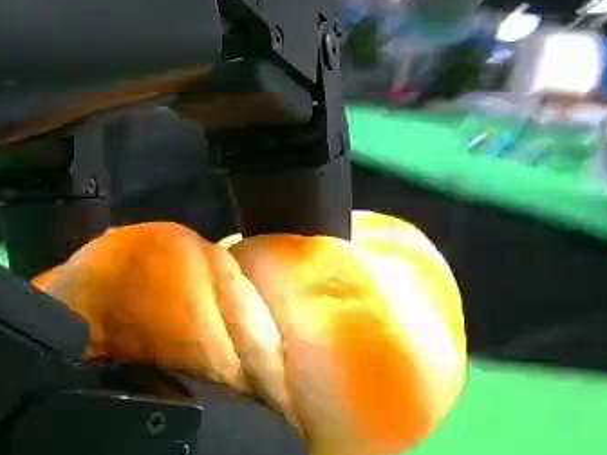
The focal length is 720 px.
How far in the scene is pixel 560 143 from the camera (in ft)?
3.385

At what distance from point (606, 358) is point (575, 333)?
0.046m

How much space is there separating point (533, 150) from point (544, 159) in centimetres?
4.1

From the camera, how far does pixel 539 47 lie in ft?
6.238

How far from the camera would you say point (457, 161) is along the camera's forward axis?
0.802 metres

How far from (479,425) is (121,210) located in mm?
509

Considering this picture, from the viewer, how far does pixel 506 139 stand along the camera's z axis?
98.0cm

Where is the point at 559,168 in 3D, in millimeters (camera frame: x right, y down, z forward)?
(295, -67, 863)

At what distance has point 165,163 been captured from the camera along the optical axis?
75.5cm

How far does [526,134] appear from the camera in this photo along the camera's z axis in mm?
1055

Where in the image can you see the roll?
[271, 356]

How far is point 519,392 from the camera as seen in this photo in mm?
422

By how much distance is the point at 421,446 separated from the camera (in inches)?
13.33

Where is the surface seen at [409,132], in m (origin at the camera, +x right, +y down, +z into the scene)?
(0.129, -0.117, 0.912)

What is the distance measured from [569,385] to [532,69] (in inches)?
60.83
